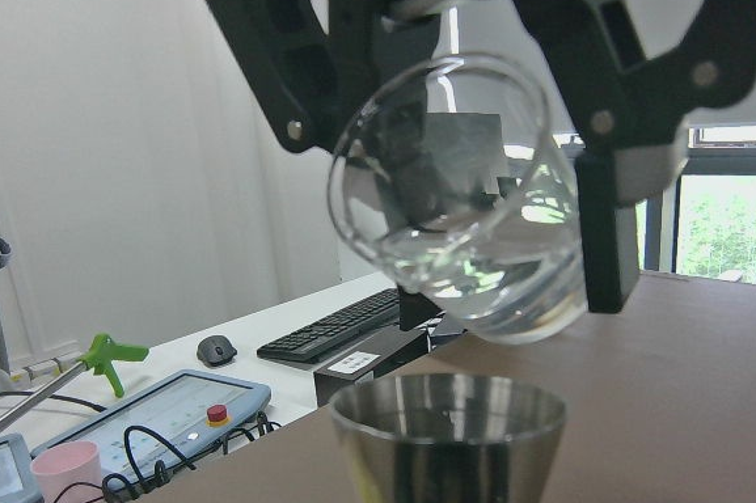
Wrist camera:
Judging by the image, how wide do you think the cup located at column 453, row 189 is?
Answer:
About 0.080 m
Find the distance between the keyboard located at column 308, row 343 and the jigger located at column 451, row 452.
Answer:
About 1.107 m
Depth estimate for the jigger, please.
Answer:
About 0.113 m
